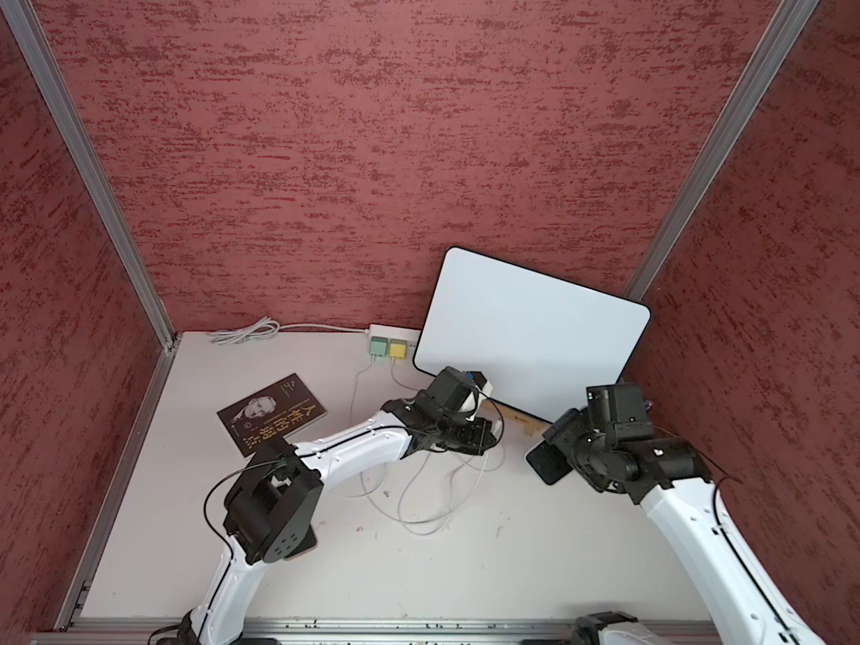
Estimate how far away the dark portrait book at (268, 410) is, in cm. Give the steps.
Edge pixels: (227, 430), (309, 389)
Actual span ≈ 20.8 cm
Apparent span = √((309 − 227)² + (430 − 389)²) = 92 px
Focal length ≈ 460 px
Depth = focal length × actual span ÷ apparent span = 460 × 20.8 ÷ 92 = 104.0 cm
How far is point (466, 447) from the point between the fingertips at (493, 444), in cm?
10.4
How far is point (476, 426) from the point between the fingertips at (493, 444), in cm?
10.5
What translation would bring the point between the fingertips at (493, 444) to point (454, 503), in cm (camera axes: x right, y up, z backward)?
-6.2, -12.9, -5.6
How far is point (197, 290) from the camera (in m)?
1.163
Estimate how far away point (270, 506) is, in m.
0.545
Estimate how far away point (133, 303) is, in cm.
112.3
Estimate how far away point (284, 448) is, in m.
0.547
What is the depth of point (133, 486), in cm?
96.3
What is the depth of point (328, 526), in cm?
90.2
